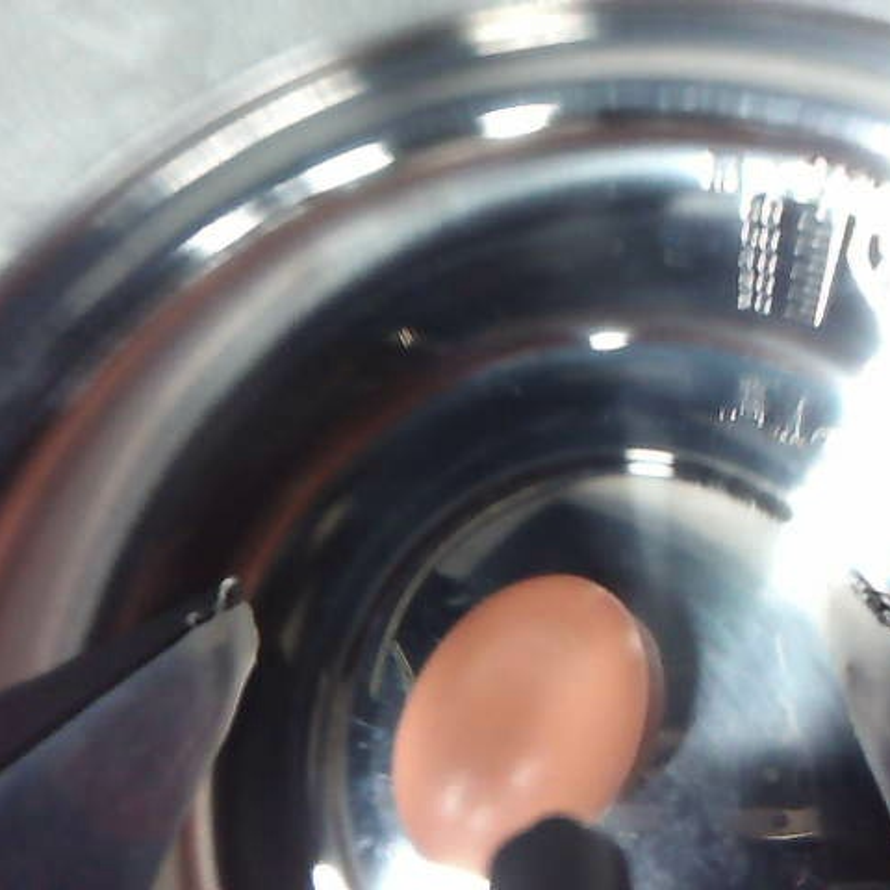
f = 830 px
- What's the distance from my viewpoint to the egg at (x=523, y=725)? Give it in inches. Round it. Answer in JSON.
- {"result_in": 6}
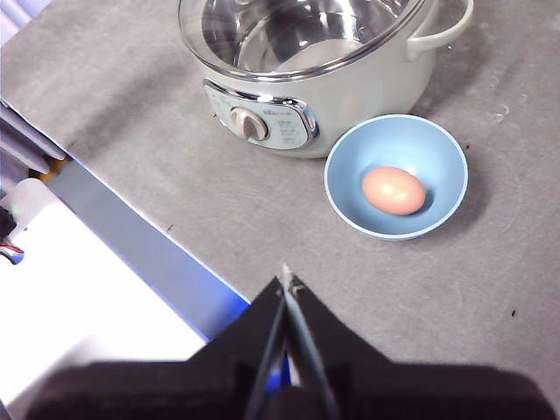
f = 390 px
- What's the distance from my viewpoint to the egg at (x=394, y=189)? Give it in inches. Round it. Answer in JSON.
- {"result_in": 14}
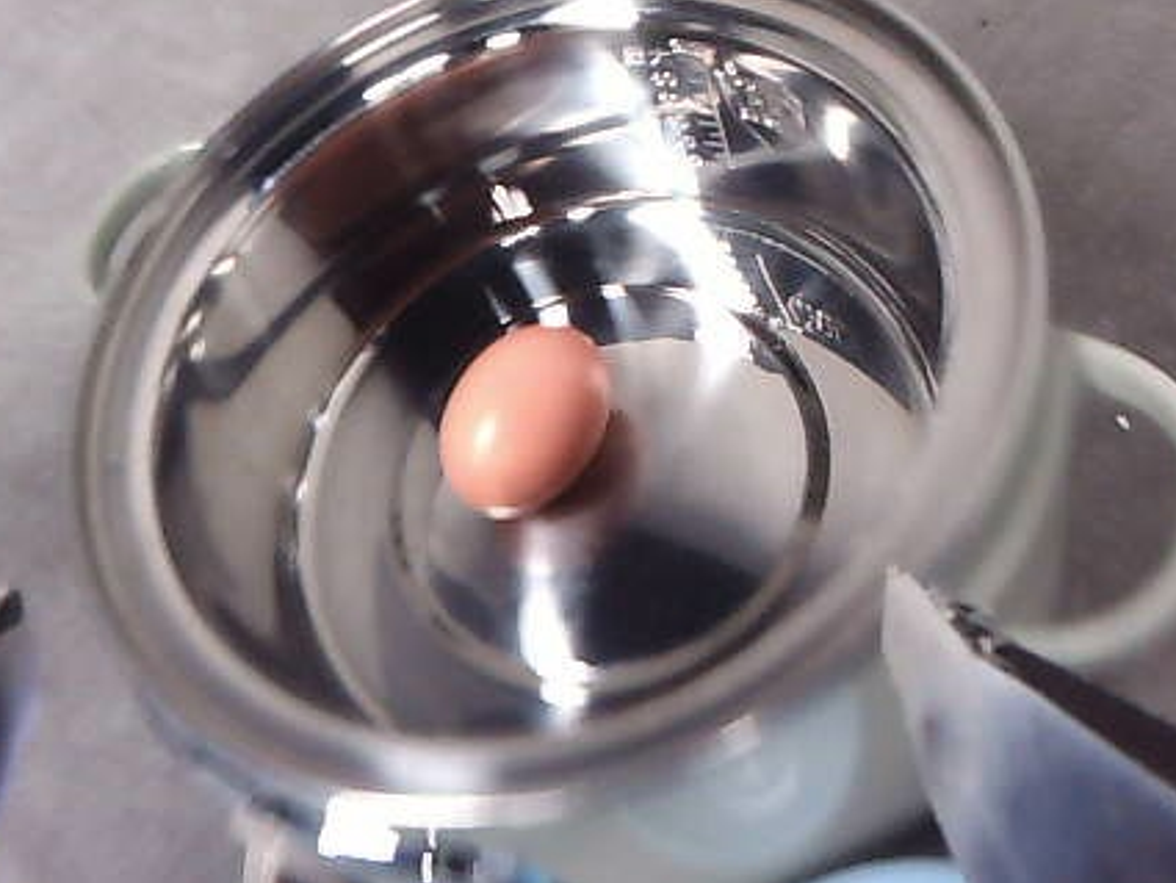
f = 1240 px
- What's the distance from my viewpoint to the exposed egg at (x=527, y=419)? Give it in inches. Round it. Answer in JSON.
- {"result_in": 13}
